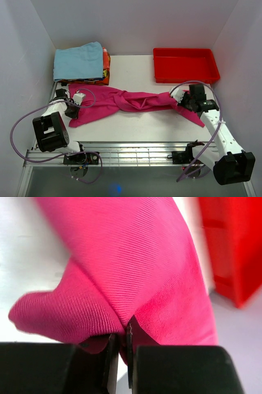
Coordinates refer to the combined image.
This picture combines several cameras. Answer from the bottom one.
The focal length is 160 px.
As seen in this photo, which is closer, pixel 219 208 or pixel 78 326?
pixel 78 326

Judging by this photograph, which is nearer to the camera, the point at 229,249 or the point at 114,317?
the point at 114,317

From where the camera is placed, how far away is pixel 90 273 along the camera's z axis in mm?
120

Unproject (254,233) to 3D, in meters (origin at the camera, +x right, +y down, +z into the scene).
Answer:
(0.315, -0.165, 0.405)

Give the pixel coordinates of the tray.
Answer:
[233,246]

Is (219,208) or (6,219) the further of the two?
(219,208)

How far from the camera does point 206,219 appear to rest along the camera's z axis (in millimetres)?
299

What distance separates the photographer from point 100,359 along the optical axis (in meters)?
0.065

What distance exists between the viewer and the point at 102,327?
0.317 ft

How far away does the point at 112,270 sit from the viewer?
0.429 ft

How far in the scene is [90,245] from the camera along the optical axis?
12.5cm

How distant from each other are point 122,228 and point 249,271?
18.26 inches

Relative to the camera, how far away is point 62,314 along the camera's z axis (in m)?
0.101

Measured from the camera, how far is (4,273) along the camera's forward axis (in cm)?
19.3

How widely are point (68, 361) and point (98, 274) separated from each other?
0.295 ft

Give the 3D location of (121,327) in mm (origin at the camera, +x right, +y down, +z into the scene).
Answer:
(-7, 20, 107)

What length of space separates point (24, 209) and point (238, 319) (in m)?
0.477

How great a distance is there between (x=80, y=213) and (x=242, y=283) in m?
0.463

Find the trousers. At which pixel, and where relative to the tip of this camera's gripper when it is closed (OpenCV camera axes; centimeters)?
(131, 267), offset (0.6, -4.4, -0.8)
